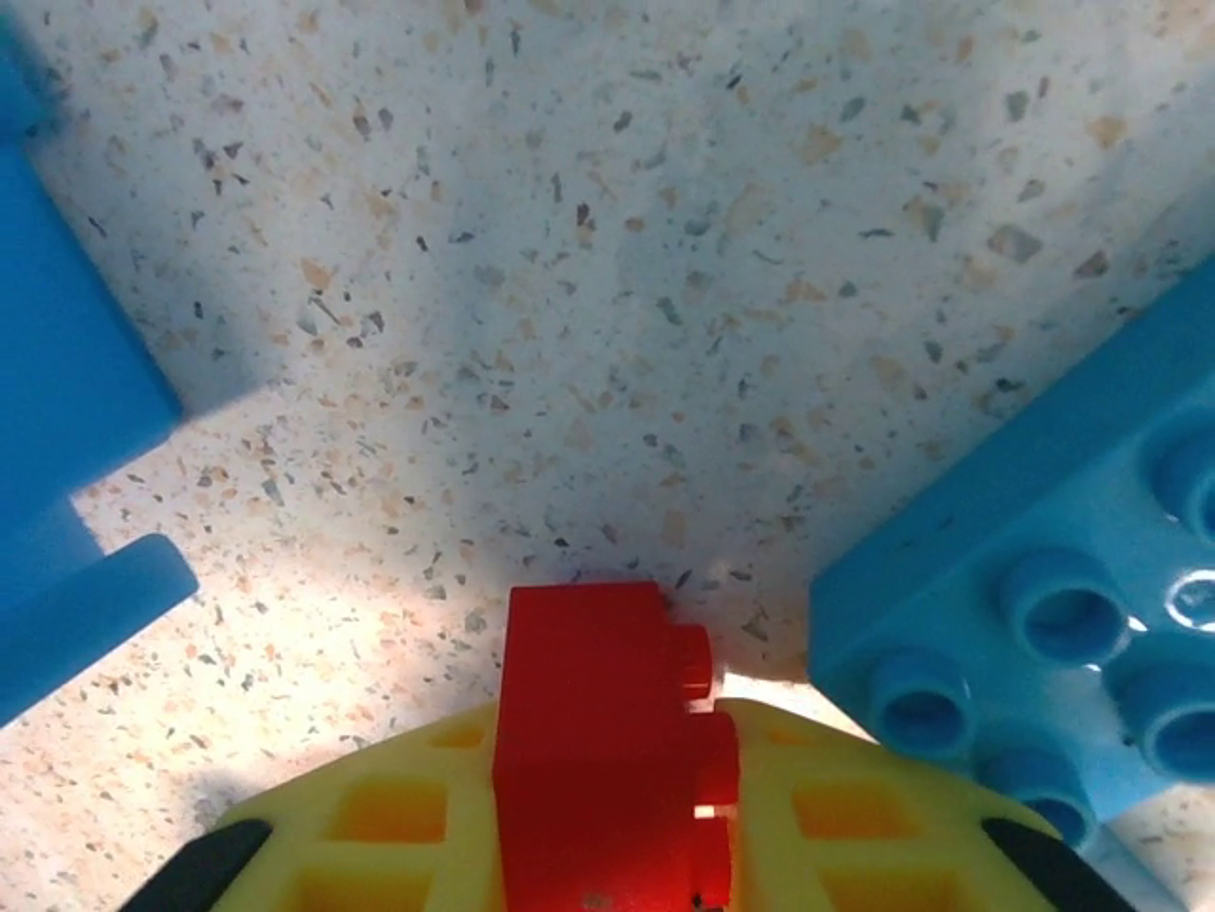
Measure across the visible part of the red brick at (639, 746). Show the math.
Actual size ≈ 2.4 cm
Opposite edges: (496, 746), (735, 746)
Size in pixels = 735 − 496 = 239 px
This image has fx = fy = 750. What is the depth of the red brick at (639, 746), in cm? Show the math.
Distance = focal length × actual size ÷ size in pixels = 750 × 2.4 ÷ 239 = 7.5 cm
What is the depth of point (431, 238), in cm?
8.9
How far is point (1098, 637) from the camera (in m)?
0.064
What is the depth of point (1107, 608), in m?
0.064
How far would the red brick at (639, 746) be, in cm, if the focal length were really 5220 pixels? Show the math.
Distance = focal length × actual size ÷ size in pixels = 5220 × 2.4 ÷ 239 = 52.4 cm
